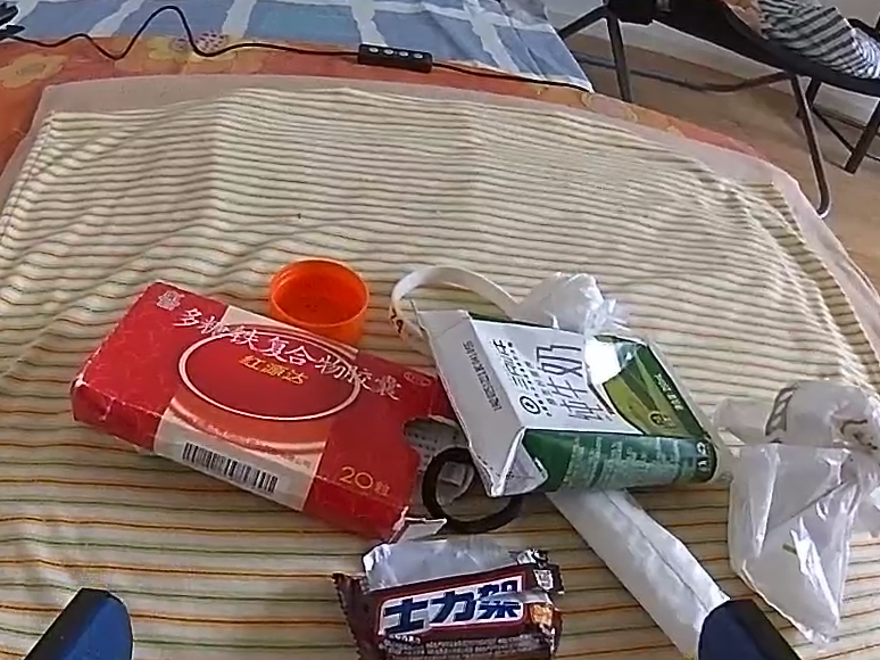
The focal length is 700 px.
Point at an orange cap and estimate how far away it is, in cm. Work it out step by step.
Pixel: (318, 295)
Endpoints: (272, 278), (367, 312)
Apparent size = sqrt((367 - 272)^2 + (312 - 278)^2) = 101 px
Physical size ≈ 4.9 cm
Distance from the camera = focal length * physical size / apparent size = 700 * 4.9 / 101 = 34.0 cm
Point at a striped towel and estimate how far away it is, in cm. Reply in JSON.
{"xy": [293, 187], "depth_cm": 40.5}
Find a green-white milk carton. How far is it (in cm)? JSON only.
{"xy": [566, 414], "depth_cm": 27.1}
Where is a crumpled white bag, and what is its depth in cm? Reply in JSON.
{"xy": [805, 505], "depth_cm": 28.5}
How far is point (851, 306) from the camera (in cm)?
45.7
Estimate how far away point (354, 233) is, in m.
0.387
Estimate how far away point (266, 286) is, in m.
0.347
